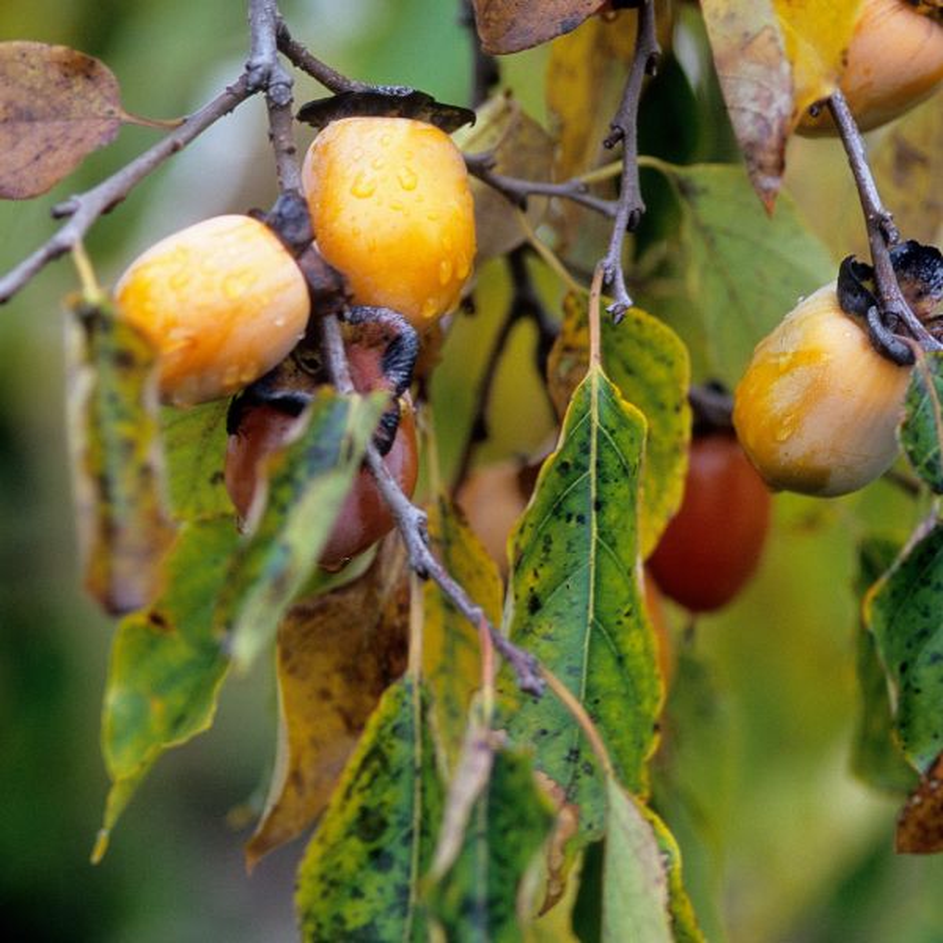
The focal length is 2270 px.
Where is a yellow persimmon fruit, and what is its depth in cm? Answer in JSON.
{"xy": [393, 212], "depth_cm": 44.7}
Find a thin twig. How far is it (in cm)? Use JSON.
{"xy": [418, 525], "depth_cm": 41.8}
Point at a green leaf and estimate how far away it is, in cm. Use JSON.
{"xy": [585, 602], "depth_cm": 46.1}
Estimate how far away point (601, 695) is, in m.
0.458
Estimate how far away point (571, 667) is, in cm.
45.8
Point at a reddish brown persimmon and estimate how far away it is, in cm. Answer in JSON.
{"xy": [363, 491], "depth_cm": 44.2}
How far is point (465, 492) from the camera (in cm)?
60.8
